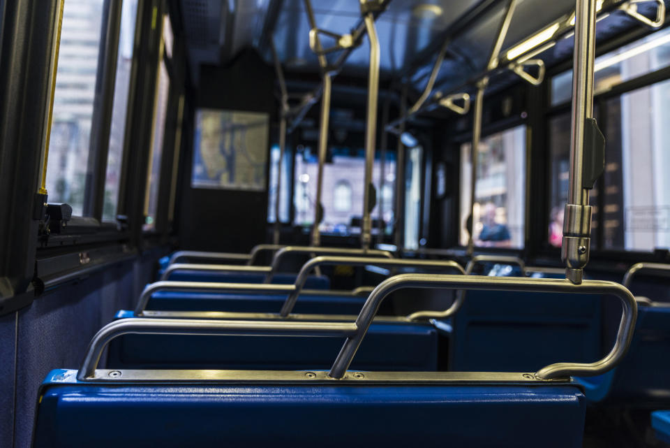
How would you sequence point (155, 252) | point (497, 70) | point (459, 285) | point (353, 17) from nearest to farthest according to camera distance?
point (459, 285) < point (497, 70) < point (155, 252) < point (353, 17)

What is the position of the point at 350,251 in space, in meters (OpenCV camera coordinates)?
(0.06, 0.10, 1.91)

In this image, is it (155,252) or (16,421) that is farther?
(155,252)

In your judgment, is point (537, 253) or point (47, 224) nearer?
point (47, 224)

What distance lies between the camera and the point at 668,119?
11.5ft

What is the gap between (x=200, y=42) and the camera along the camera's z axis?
433 centimetres

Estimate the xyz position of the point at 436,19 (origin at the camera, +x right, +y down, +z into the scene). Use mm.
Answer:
(810, -1631, 4031)

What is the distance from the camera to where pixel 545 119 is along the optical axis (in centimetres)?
461

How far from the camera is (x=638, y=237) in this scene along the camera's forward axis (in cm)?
352

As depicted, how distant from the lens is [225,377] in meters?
0.69

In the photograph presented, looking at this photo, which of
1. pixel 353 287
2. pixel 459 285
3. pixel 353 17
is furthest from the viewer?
pixel 353 287

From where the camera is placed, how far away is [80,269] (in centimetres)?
138

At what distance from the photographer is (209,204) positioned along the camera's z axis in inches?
192

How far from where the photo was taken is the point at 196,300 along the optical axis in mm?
1566

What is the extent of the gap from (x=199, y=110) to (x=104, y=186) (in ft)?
10.3

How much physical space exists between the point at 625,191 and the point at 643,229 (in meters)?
0.40

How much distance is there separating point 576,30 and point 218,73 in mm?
4495

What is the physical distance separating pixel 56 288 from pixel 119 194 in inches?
50.6

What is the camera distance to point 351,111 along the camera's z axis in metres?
6.31

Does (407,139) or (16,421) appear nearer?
(16,421)

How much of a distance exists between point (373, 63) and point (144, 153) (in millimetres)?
1347

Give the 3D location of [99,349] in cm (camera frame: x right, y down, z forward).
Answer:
(-32, 17, 68)

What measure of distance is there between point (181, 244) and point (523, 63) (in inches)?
138
